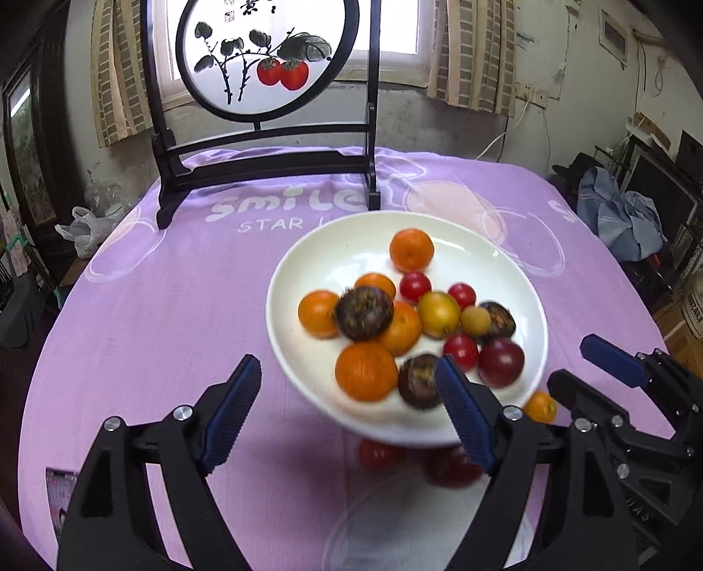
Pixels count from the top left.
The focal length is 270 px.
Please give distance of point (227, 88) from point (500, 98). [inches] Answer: 33.7
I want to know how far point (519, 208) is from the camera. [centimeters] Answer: 37.9
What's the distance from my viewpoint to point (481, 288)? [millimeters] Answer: 263
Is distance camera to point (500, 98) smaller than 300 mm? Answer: No
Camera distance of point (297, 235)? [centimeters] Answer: 32.0
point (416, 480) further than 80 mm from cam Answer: Yes
